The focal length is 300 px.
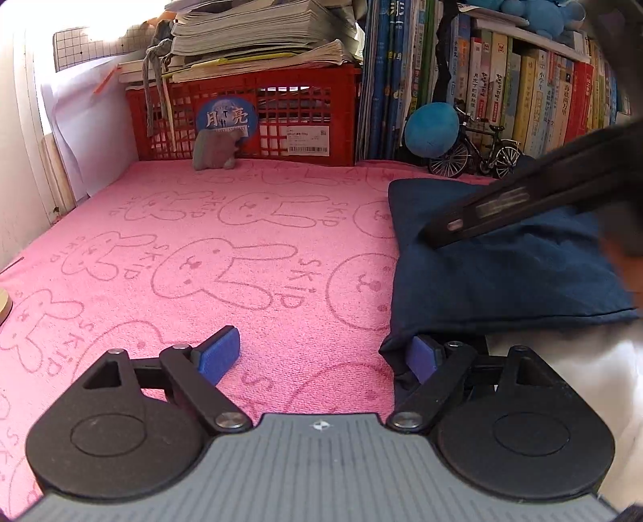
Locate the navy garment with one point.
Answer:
(502, 273)

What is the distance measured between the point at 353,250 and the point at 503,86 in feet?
1.148

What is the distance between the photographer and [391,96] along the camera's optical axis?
0.336m

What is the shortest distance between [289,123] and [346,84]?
0.092 m

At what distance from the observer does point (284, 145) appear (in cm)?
38.8

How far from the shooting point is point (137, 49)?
36.3 centimetres

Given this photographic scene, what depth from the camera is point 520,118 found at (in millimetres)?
345

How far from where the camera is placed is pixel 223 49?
0.284 m

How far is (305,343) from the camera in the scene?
6.22 inches

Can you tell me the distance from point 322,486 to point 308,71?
38.7 cm

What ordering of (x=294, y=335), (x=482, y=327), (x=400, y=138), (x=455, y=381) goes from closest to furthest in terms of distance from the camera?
(x=455, y=381) < (x=482, y=327) < (x=294, y=335) < (x=400, y=138)

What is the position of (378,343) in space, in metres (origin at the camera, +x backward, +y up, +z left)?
(-0.158, -0.046, -0.032)

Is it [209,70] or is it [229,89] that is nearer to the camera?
[209,70]

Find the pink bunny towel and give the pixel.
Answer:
[225,257]

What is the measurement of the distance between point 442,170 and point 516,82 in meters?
0.200

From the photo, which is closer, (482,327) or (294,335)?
(482,327)

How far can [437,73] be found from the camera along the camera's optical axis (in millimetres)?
311

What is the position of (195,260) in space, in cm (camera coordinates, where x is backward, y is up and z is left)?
(-21.9, -0.1, 9.7)

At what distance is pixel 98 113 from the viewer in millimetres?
325
